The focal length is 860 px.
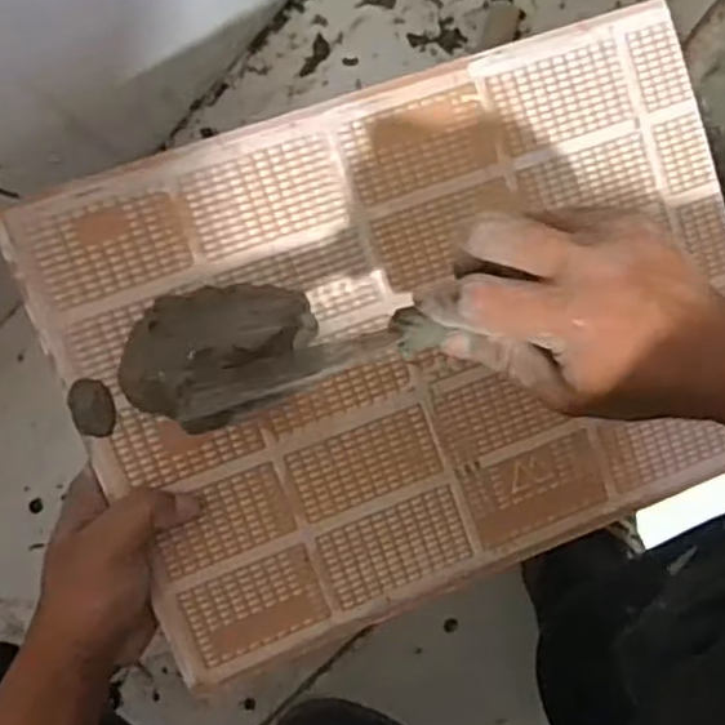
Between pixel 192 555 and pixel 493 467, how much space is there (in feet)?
0.512

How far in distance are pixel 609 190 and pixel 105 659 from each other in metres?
0.339

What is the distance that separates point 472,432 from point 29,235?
0.229m

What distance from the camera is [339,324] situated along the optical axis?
1.395 feet

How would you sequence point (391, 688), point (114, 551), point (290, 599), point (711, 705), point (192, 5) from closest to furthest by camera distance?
1. point (711, 705)
2. point (114, 551)
3. point (290, 599)
4. point (192, 5)
5. point (391, 688)

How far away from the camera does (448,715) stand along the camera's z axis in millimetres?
708

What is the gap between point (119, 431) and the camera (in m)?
0.408

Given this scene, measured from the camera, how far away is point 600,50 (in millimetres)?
446

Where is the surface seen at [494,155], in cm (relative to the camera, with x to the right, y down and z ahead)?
(6.6, -10.3, 43.6)

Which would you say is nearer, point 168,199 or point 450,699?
point 168,199

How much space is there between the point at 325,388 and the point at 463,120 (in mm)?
149

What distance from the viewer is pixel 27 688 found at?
14.81 inches

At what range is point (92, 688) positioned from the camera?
0.391 m

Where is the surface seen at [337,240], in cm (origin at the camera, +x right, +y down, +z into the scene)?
(-1.2, -5.9, 42.5)

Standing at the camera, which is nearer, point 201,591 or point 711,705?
point 711,705

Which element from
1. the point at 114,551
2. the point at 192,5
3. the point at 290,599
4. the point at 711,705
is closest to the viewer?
the point at 711,705

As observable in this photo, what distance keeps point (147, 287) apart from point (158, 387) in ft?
0.164

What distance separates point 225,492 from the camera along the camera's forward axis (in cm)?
41.6

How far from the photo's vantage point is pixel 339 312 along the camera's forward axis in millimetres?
426

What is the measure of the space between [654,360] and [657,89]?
0.196 meters

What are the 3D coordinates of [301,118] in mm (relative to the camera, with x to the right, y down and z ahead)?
(-29, -116, 422)

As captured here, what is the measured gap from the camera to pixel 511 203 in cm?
43.9
